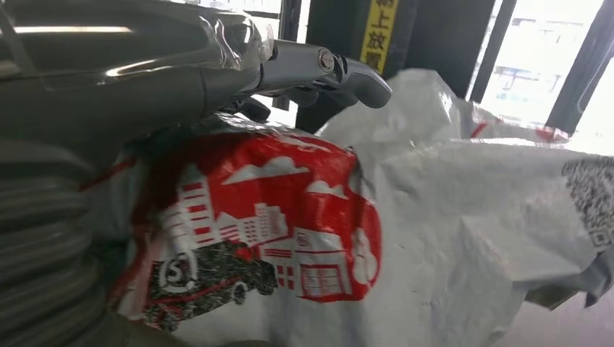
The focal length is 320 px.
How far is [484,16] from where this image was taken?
0.206 metres

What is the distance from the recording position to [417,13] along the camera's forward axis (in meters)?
0.225

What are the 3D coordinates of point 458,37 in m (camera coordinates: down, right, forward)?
(-0.097, 0.106, 0.217)

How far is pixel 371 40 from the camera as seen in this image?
0.247 m

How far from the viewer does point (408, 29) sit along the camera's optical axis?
0.760 ft

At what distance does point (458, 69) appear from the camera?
22.3 centimetres

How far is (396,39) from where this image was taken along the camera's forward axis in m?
0.238

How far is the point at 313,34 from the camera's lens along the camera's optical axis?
0.887ft

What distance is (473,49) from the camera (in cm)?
21.4
